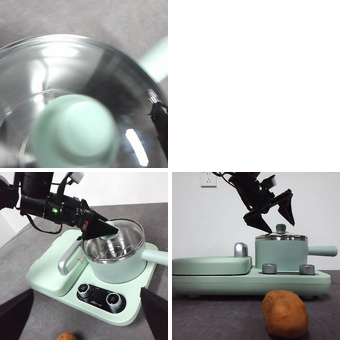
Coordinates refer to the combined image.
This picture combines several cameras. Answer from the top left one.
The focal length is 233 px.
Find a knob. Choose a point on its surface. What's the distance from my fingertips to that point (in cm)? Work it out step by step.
Where the fingertips would meet: pixel (76, 110), depth ~ 12.3 cm
Knob: pixel (76, 135), depth ~ 11.0 cm
Ahead = object depth - fingertip depth = 11.0 - 12.3 = -1.3 cm
Right of the fingertips ~ 0.0 cm
Down from the fingertips ~ 0.9 cm
Straight-line distance = sqrt(ahead**2 + right**2 + down**2) = sqrt((-1.3)**2 + 0.0**2 + 0.9**2) = 1.6 cm
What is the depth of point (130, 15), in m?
0.401
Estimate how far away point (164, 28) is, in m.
0.402
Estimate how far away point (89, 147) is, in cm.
11.0
